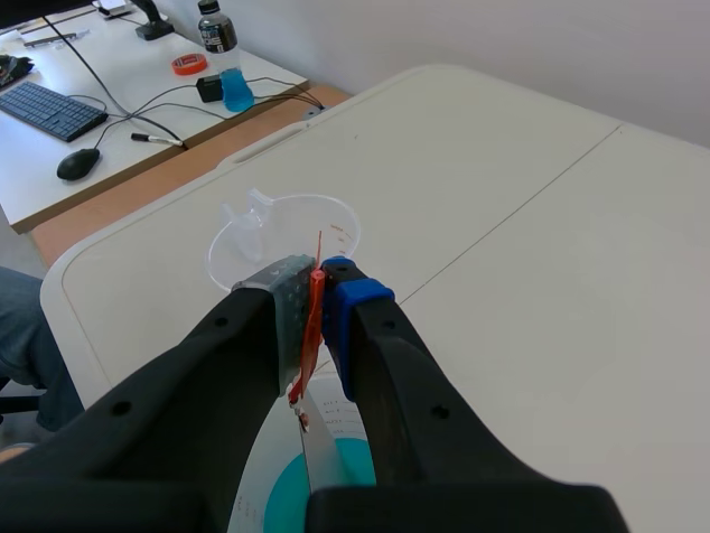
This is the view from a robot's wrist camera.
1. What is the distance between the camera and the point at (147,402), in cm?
It's 6.6 centimeters away.
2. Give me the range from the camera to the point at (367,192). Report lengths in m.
Maybe 0.427 meters.
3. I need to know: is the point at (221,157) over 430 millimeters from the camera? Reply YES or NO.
YES
